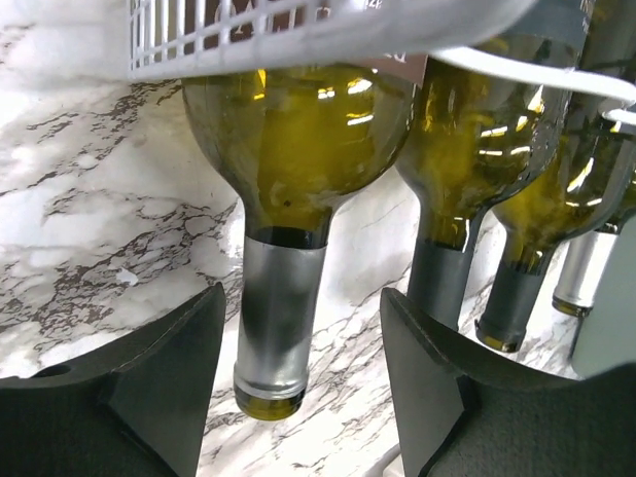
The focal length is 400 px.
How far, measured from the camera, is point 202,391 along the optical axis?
118mm

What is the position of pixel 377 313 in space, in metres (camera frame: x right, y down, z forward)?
(0.037, 0.047, 0.253)

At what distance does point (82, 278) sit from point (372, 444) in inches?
9.14

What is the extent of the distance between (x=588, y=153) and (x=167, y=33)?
0.697ft

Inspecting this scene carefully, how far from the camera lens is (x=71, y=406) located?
5.7cm

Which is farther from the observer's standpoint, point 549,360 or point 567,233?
point 549,360

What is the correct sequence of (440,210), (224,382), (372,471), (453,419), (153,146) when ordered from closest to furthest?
(453,419)
(153,146)
(440,210)
(224,382)
(372,471)

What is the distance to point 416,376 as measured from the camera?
0.309ft

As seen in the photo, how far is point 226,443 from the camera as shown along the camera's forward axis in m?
0.214

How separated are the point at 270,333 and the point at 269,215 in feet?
0.136

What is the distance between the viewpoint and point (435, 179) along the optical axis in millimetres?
174

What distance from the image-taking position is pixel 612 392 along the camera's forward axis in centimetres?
3.6

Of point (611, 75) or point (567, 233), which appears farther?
point (567, 233)

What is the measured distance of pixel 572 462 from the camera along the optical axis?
1.65 inches

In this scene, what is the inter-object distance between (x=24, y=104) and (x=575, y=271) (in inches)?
13.63

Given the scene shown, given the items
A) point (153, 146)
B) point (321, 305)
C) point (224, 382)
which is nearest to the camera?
point (153, 146)

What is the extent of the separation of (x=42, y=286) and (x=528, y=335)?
1.299 feet

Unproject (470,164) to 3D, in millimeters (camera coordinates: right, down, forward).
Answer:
(63, -30, 166)

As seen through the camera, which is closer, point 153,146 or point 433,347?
point 433,347

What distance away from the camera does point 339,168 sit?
11.5cm

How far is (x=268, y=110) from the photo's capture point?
10.3 centimetres

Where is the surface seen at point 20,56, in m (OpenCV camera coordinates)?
(-0.093, -0.057, 0.126)
